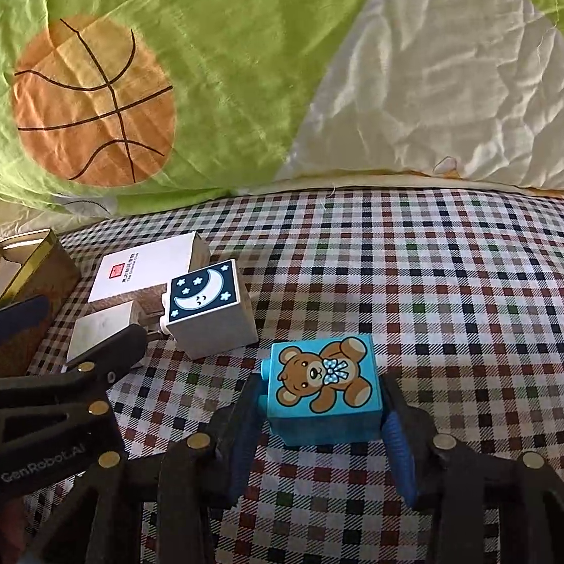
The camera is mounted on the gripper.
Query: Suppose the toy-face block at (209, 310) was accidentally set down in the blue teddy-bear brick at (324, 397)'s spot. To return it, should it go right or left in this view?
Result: Left
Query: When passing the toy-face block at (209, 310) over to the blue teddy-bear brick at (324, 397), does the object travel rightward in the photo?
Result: Yes
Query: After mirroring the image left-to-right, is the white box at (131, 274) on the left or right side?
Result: Right
